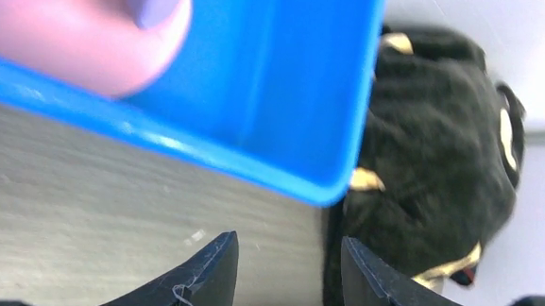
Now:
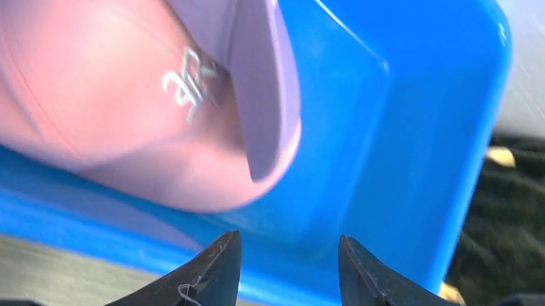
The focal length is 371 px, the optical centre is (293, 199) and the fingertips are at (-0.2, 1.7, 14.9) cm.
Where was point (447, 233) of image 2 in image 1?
[353, 112]
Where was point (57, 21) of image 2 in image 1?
out of view
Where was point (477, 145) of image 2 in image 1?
[372, 19]
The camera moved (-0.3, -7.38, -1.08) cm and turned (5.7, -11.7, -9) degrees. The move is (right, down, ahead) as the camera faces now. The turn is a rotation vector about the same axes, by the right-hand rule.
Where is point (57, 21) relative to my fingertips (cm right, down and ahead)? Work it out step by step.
Same point in image 1: out of view, so can't triangulate
Depth ≈ 18.0 cm
Right of the camera ≈ -11.7 cm
Down from the camera ≈ -8.8 cm
Offset = (right, down, depth) − fingertips = (-11.7, -8.8, 18.0) − (-0.2, 1.7, 14.9) = (-11.5, -10.5, 3.1) cm
Between the fingers? no
